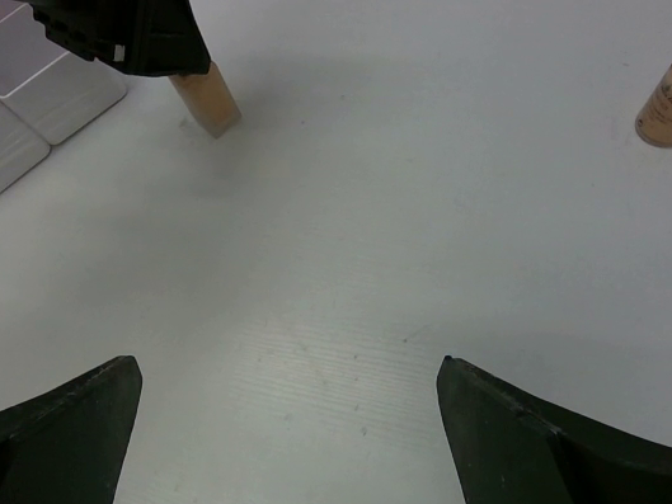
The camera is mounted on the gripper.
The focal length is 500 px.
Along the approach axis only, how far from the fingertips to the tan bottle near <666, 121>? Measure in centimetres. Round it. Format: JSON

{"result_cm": 22}

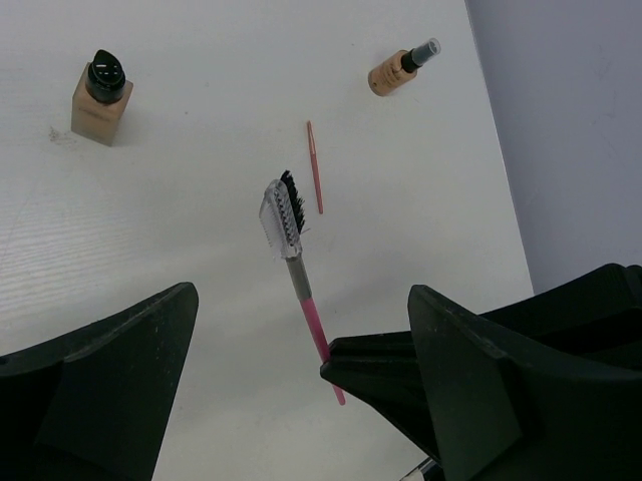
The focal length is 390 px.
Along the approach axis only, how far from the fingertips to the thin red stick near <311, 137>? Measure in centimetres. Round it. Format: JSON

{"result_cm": 29}

